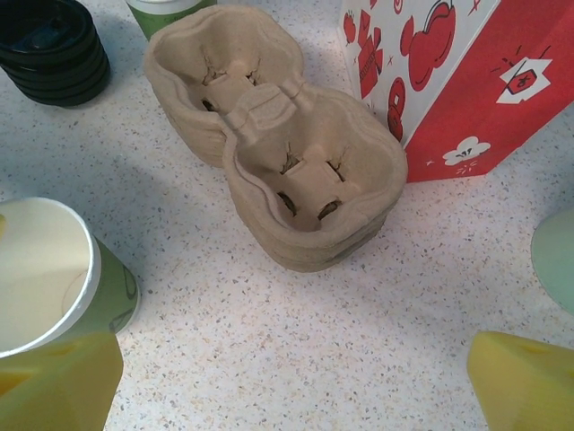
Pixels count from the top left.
Q: Can you tell me which is farther away, pixel (204, 121) or pixel (308, 45)? Answer in JSON.
A: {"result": "pixel (308, 45)"}
Q: Say whether pixel (189, 361) is located less than 50 cm from the camera that shot this. Answer in JSON.
A: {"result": true}
Q: Which one's further back, pixel (138, 29) or pixel (459, 130)? Answer in JSON.
A: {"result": "pixel (138, 29)"}
Q: which is deeper pixel (197, 83) or pixel (519, 53)
Answer in JSON.
A: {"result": "pixel (197, 83)"}
